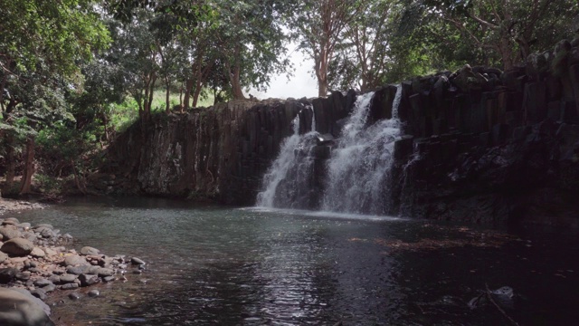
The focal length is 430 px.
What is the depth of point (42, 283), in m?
7.71
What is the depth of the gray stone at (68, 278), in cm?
798.8
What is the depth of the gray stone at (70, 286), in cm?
777.7
